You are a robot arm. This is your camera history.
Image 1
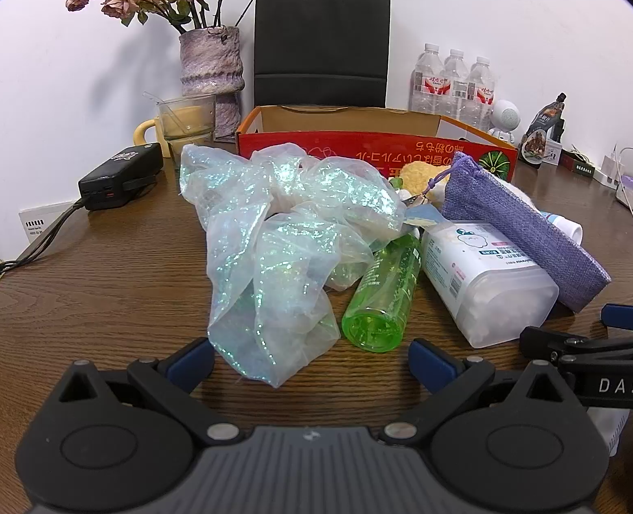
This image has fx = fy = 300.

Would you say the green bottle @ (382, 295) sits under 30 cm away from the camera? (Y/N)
Y

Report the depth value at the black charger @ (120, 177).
about 29.4 cm

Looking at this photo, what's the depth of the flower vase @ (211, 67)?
about 47.4 cm

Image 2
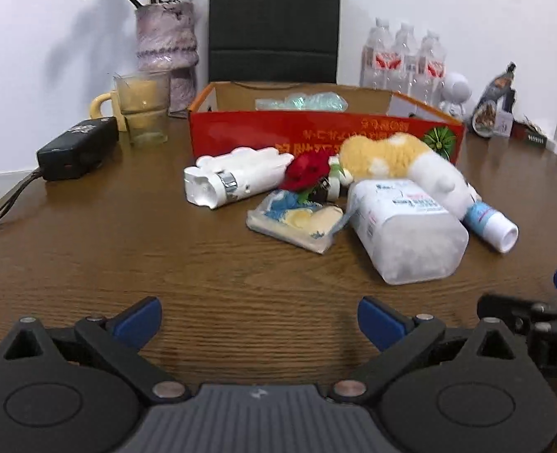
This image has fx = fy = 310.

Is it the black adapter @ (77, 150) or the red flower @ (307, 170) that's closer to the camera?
the red flower

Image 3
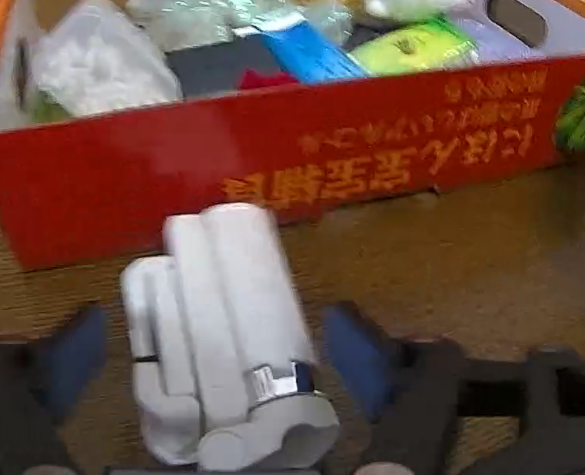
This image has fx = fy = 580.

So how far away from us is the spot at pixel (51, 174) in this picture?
about 18.6 cm

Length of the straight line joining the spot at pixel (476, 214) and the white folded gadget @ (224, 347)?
about 15.8 cm

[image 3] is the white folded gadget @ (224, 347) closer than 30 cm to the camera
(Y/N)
Y

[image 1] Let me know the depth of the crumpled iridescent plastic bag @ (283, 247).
about 13.5 cm

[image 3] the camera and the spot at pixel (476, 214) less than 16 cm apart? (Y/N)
N

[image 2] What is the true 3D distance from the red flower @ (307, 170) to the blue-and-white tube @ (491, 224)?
about 17.2 cm

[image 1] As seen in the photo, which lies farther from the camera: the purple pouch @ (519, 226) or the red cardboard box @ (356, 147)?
the red cardboard box

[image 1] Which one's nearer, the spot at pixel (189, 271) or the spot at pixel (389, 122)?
the spot at pixel (189, 271)

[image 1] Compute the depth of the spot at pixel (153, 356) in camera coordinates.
about 14.8 cm

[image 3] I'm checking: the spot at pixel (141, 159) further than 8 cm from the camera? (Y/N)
Y

